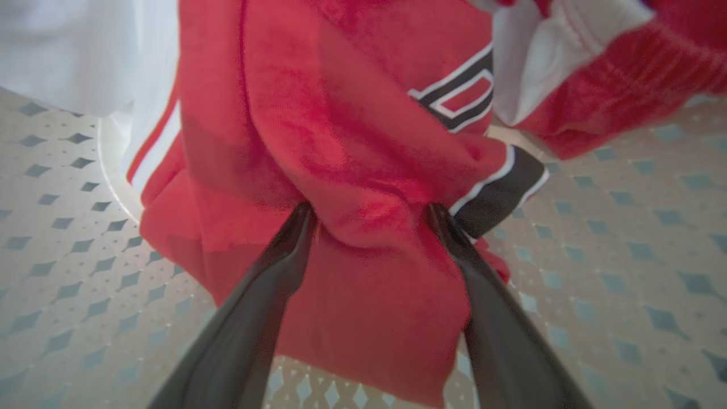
The depth of the spot at 90,369 is 3.5 inches.
Relative to the camera, the spot at 600,253 sits at a depth of 4.0 inches.
The spot at 506,310 lies at roughly 2.6 inches from the camera.
